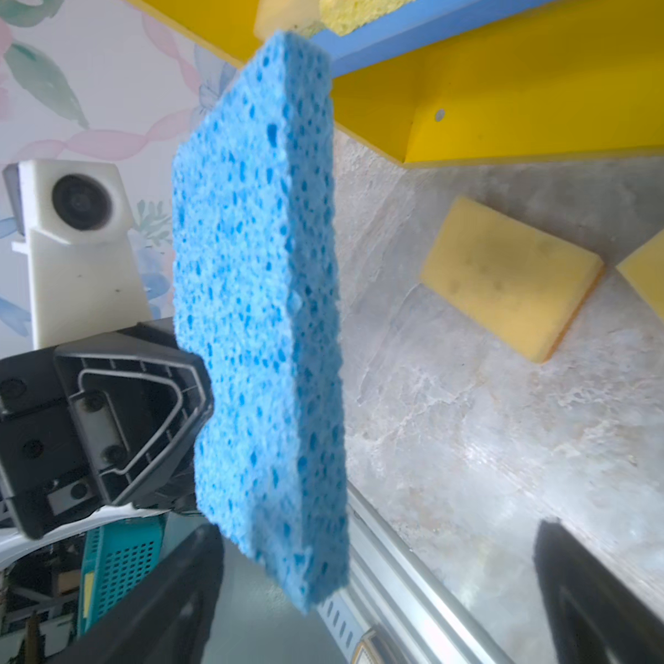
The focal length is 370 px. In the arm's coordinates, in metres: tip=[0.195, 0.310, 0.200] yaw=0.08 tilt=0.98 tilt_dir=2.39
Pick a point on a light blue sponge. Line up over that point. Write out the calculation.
Light blue sponge: pixel (257, 321)
Where the gripper would land: (374, 544)
Offset right in the picture: about -0.009 m
Offset up in the picture: about 0.051 m
Picture right, in the arm's axes = (cos(yaw), sin(yaw)) = (cos(0.08), sin(0.08)) = (0.997, 0.080)
Picture up, in the arm's axes = (-sin(yaw), cos(yaw)) = (-0.080, 0.997)
Move = offset right * picture right + offset up * picture up = -0.009 * (0.997, 0.080) + 0.051 * (-0.080, 0.997) = (-0.013, 0.050) m
Goal = tip + move = (0.195, 0.310) + (-0.013, 0.050) = (0.182, 0.360) m
Distance to move = sqrt((-0.013)^2 + 0.050^2) = 0.052 m
Lined up to begin with (within 0.02 m)? 0.052 >= 0.02, so no
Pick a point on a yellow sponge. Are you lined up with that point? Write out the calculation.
Yellow sponge: pixel (515, 278)
Where the gripper would land: (374, 544)
Offset right in the picture: about -0.029 m, after correcting for the viewing angle (in raw pixels, the point is right of the landing spot)
Offset up in the picture: about 0.111 m
Picture right, in the arm's axes = (cos(yaw), sin(yaw)) = (cos(0.08), sin(0.08)) = (0.997, 0.080)
Picture up, in the arm's axes = (-sin(yaw), cos(yaw)) = (-0.080, 0.997)
Move = offset right * picture right + offset up * picture up = -0.029 * (0.997, 0.080) + 0.111 * (-0.080, 0.997) = (-0.038, 0.108) m
Goal = tip + move = (0.195, 0.310) + (-0.038, 0.108) = (0.157, 0.418) m
Distance to move = sqrt((-0.038)^2 + 0.108^2) = 0.114 m
Lined up (within 0.02 m)? 0.114 >= 0.02, so no
